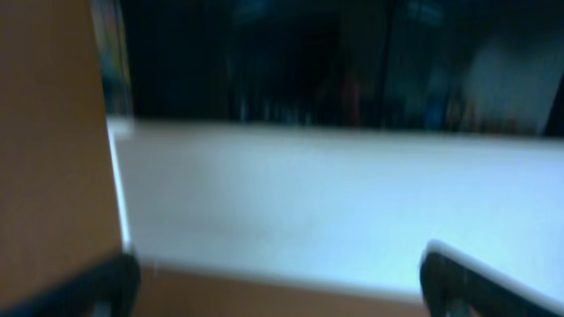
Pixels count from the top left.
point [85, 227] distance from lens ... 653 mm
measured depth of point [546, 277] ... 632 mm
depth difference (point [435, 40] farther than point [456, 269]) ... 520 mm
deeper of point [220, 239] and point [0, 59] ... Point [220, 239]
depth to point [168, 198] ... 746 mm
point [168, 198] / point [220, 239] distance ... 172 mm
